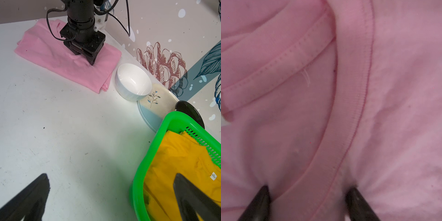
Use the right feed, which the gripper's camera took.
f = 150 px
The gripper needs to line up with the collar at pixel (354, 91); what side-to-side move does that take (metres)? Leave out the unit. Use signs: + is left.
-0.023

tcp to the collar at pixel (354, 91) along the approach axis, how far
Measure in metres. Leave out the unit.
0.013

